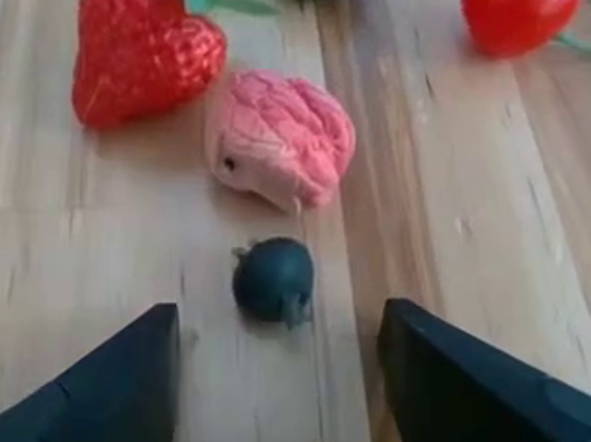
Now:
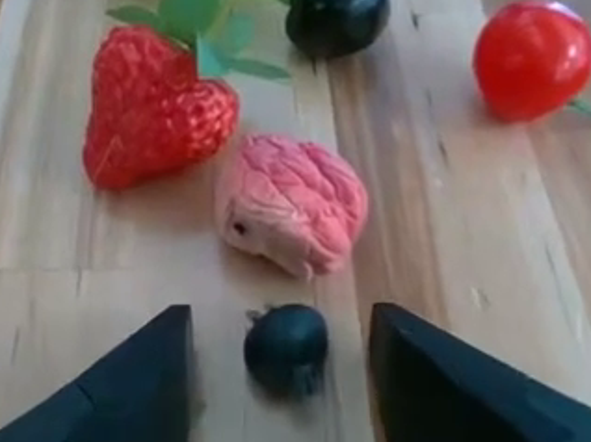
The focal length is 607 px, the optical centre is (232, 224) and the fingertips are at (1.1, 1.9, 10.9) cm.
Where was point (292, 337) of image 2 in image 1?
[281, 273]
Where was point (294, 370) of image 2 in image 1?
[283, 298]
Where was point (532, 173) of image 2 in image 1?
[517, 107]
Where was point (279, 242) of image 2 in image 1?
[269, 177]
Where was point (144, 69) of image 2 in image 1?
[130, 5]
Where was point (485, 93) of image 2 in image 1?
[473, 29]
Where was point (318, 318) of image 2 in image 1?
[306, 252]
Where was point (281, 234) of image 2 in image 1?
[270, 169]
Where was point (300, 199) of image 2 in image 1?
[288, 134]
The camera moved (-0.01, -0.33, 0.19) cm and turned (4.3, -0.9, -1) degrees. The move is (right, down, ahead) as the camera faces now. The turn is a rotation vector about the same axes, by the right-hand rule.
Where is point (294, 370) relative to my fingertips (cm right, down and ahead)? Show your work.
Same point in image 1: (283, 298)
Lens distortion: small
Without the rotation = (283, 298) rotated by (-4.3, 0.9, 1) degrees = (292, 346)
Shift in y = 346 − 370 = -24 px
Pixels from centre = 346 − 224 = 122 px
Depth = (focal length × move down − pixels from centre × move ahead) / shift = (607 × (-0.33) − 122 × 0.19) / (-24) = (-200.31 − 23.18) / (-24) = -223.49 / (-24) = 9.3 cm
Right of the camera = (x − centre x) × depth / focal length = (294 − 232) × 9.3 / 607 = 0.9 cm
Down from the camera = (y − centre y) × depth / focal length = (370 − 224) × 9.3 / 607 = 2.2 cm
From the fingertips = (right, down, depth) − fingertips = (0.9, 2.2, 9.3) − (1.1, 1.9, 10.9) = (-0.2, 0.3, -1.6) cm
Between the fingers? yes
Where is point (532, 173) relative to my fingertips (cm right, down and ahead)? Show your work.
Same point in image 1: (517, 107)
Lens distortion: small
Without the rotation = (517, 107) rotated by (-4.3, 0.9, 1) degrees = (527, 158)
Shift in y = 158 − 173 = -15 px
Pixels from centre = 158 − 224 = -66 px
Depth = (focal length × move down − pixels from centre × move ahead) / shift = (607 × (-0.33) − (-66) × 0.19) / (-15) = (-200.31 − (-12.54)) / (-15) = -187.77 / (-15) = 12.5 cm
Right of the camera = (x − centre x) × depth / focal length = (532 − 232) × 12.5 / 607 = 6.2 cm
Down from the camera = (y − centre y) × depth / focal length = (173 − 224) × 12.5 / 607 = -1.1 cm
From the fingertips = (right, down, depth) − fingertips = (6.2, -1.1, 12.5) − (1.1, 1.9, 10.9) = (5.1, -3.0, 1.6) cm
Between the fingers? no
